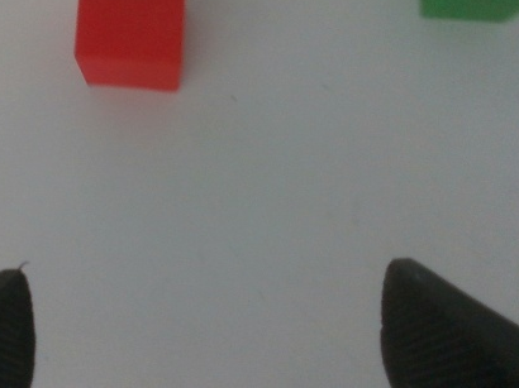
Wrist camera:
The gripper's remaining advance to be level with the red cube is 179 millimetres.
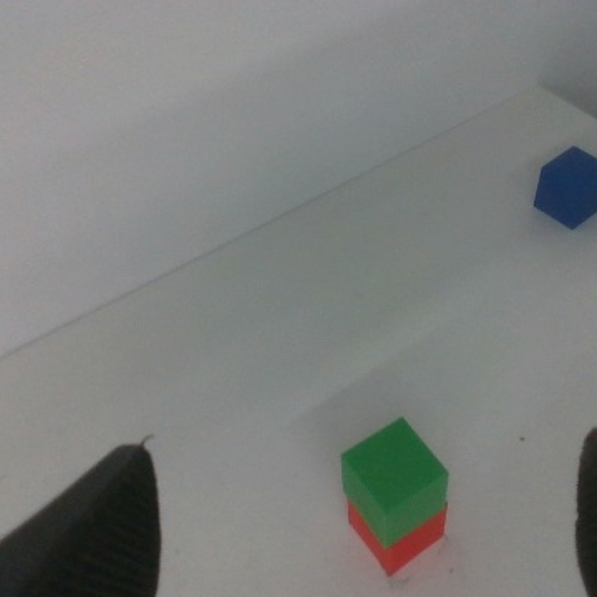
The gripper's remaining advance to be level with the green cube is 306 millimetres.
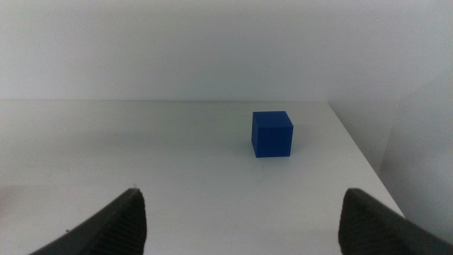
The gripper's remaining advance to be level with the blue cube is 321 millimetres.
